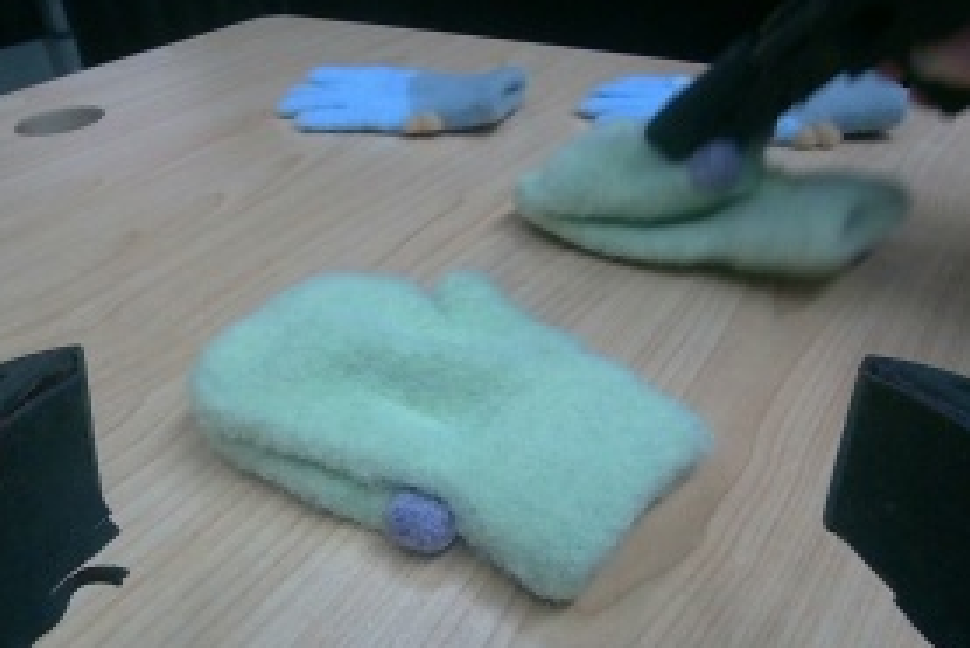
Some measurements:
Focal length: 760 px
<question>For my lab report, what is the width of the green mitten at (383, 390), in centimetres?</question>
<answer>A gripper closing on the green mitten at (383, 390) needs an opening of about 10.5 cm.</answer>
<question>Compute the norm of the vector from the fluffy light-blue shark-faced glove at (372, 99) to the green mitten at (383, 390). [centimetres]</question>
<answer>Between the fluffy light-blue shark-faced glove at (372, 99) and the green mitten at (383, 390), the distance is 25.4 cm.</answer>
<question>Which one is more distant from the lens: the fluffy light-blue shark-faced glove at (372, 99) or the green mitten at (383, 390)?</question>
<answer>In this photo, of the fluffy light-blue shark-faced glove at (372, 99) and the green mitten at (383, 390), the more distant one is the fluffy light-blue shark-faced glove.</answer>
